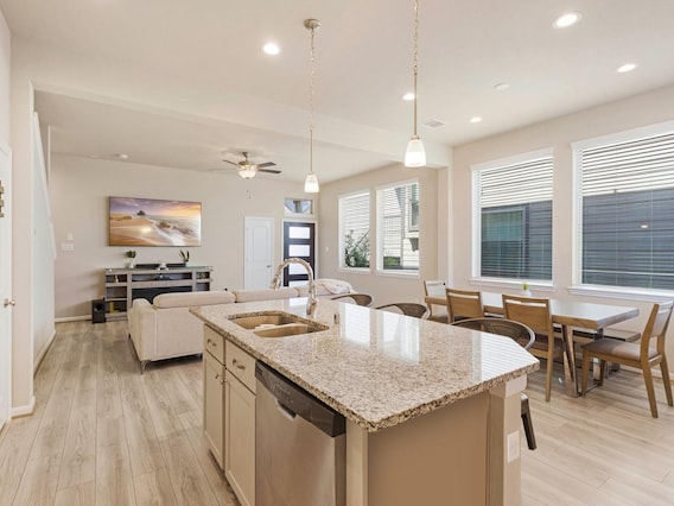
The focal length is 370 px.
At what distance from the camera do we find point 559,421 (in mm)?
2794

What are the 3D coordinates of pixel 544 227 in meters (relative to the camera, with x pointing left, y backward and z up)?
(-2.77, -4.87, 0.34)

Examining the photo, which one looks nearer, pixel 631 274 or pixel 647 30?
pixel 647 30

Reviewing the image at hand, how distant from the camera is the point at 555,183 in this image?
15.2 feet

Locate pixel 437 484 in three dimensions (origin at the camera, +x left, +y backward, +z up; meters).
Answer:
(-0.33, -1.21, -0.76)

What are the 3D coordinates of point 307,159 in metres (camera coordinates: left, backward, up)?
(0.52, -6.56, 1.67)

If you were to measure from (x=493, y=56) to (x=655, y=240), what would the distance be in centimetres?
268

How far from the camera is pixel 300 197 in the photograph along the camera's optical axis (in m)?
9.05

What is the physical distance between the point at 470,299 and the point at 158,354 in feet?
11.0

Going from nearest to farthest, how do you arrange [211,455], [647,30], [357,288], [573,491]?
[573,491]
[211,455]
[647,30]
[357,288]

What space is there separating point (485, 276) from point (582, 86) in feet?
9.27

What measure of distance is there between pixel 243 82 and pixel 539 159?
387cm

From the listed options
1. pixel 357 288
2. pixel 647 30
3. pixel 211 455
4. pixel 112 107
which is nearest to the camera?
pixel 211 455

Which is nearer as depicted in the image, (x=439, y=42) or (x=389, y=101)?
(x=439, y=42)

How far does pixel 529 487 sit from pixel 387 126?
430cm

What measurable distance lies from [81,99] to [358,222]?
5.62 m

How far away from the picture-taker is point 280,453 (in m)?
1.36

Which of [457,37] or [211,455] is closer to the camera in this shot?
[211,455]

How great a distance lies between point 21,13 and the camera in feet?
8.90

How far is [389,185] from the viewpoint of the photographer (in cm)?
714

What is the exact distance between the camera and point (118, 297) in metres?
6.71

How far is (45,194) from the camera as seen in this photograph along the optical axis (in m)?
4.70

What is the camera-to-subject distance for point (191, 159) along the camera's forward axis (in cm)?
658
